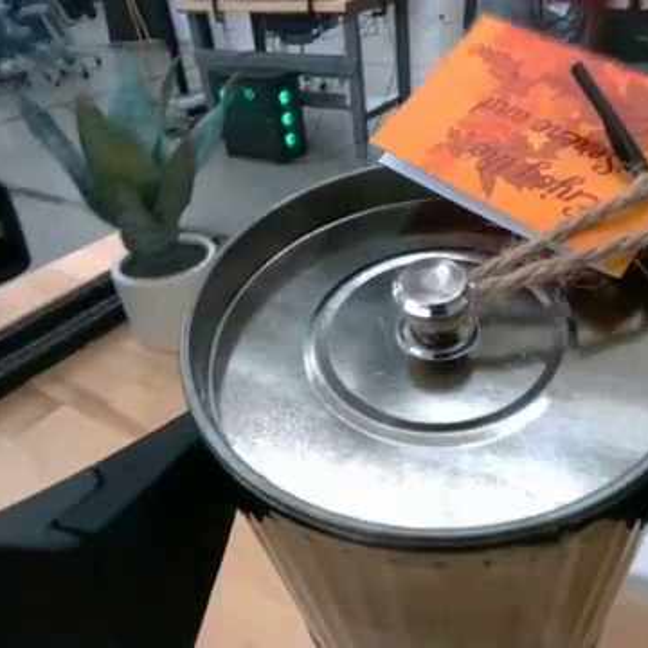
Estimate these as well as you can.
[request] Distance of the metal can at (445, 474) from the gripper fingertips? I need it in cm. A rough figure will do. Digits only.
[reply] 3
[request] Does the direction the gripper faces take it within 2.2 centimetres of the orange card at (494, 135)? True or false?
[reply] False.
